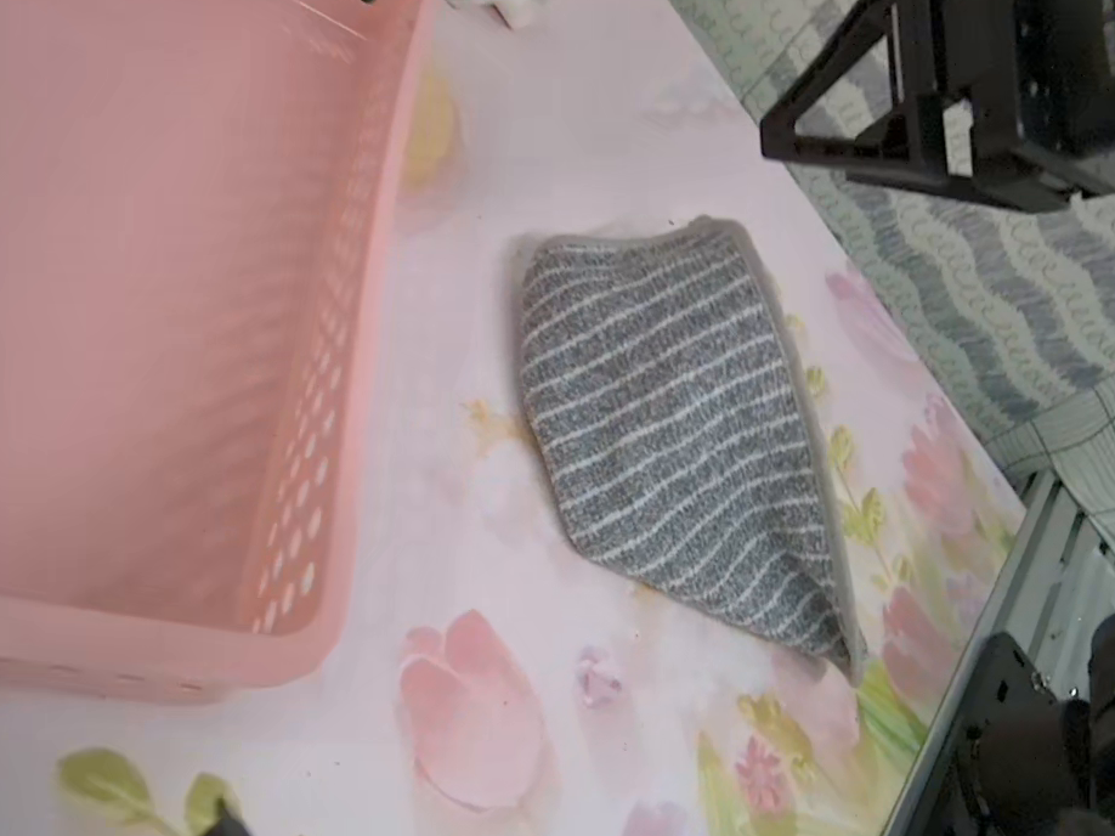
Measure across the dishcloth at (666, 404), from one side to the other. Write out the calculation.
True span ≈ 19.9 cm
Edges: (631, 236), (711, 618)
Apparent span = √((711 − 631)² + (618 − 236)²) = 390 px
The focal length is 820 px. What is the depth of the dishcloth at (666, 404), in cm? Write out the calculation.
Depth = focal length × true span ÷ apparent span = 820 × 19.9 ÷ 390 = 41.8 cm
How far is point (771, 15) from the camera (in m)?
0.68
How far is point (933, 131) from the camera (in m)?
0.27
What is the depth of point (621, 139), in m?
0.52
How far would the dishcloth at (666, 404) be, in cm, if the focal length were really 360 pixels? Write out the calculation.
Depth = focal length × true span ÷ apparent span = 360 × 19.9 ÷ 390 = 18.4 cm
